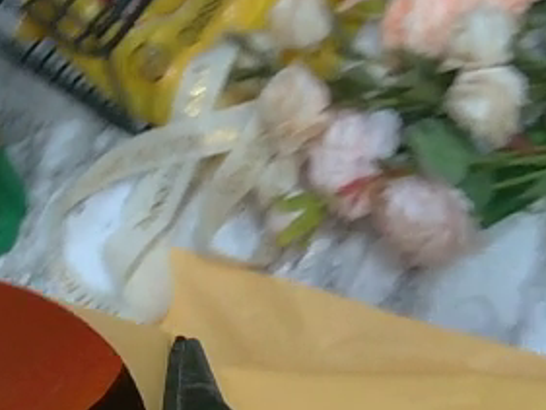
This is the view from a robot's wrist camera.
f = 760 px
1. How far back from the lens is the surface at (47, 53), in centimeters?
~51.4 cm
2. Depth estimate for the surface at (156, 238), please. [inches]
~19.4 in
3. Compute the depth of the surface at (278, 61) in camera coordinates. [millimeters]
~467 mm
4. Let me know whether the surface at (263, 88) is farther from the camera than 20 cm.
yes
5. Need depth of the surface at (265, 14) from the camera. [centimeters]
~51.3 cm
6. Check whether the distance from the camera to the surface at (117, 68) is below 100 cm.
yes
